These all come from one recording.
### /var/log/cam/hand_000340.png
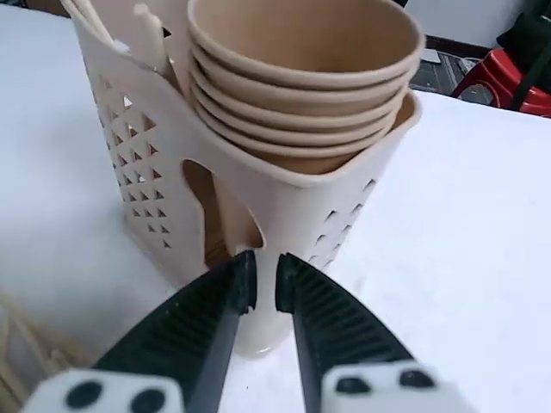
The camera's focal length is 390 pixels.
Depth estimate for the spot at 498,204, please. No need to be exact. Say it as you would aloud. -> Thirty-five centimetres
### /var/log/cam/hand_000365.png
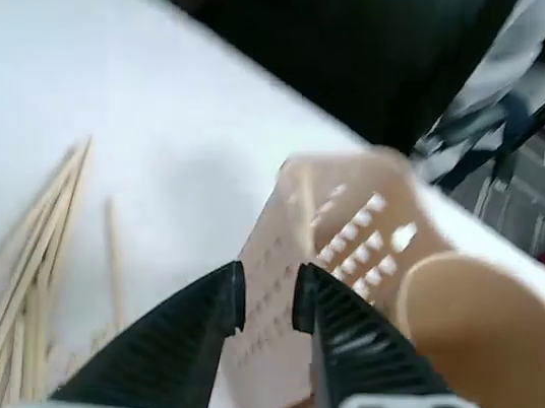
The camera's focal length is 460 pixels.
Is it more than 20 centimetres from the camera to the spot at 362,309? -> No
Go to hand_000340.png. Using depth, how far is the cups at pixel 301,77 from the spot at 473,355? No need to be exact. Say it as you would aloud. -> Twenty-four centimetres
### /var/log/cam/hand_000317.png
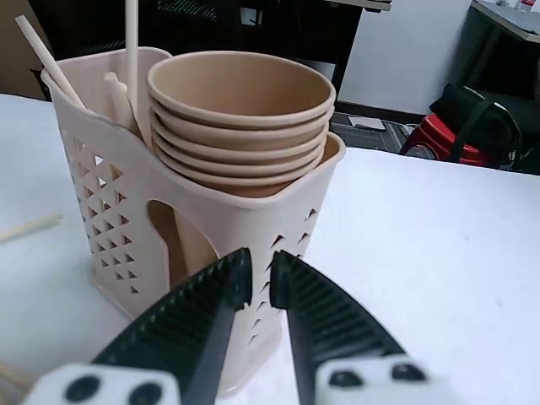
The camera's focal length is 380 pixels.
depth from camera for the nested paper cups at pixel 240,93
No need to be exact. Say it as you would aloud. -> Nineteen centimetres
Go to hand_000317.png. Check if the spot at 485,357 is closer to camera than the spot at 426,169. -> Yes
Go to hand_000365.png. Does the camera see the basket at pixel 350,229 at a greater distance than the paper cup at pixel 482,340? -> Yes
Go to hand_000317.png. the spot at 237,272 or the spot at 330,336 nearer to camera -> The spot at 330,336
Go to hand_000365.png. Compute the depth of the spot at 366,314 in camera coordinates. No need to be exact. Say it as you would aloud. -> Eleven centimetres
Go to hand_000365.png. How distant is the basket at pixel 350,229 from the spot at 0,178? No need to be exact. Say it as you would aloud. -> Twenty-five centimetres
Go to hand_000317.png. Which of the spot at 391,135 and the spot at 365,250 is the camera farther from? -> The spot at 391,135
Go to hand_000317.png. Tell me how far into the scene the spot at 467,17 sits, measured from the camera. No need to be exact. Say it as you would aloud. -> One hundred seventy-two centimetres
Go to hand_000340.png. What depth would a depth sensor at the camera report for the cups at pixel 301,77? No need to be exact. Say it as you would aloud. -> Ten centimetres
